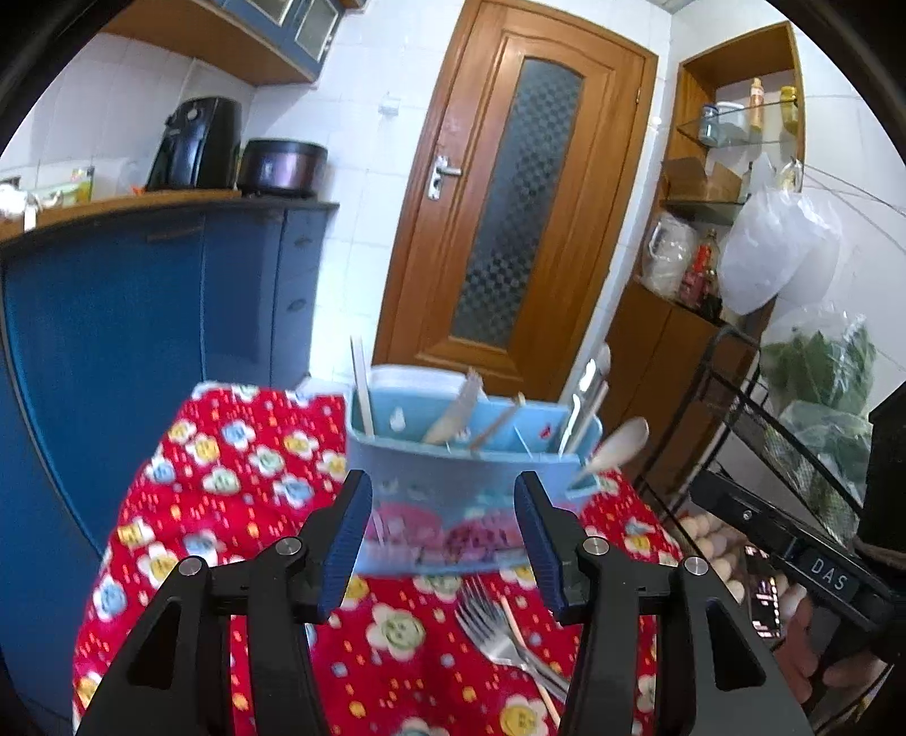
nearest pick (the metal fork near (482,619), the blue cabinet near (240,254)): metal fork
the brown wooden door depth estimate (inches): 48.2
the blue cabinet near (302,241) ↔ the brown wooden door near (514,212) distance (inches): 31.4
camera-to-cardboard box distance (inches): 32.9
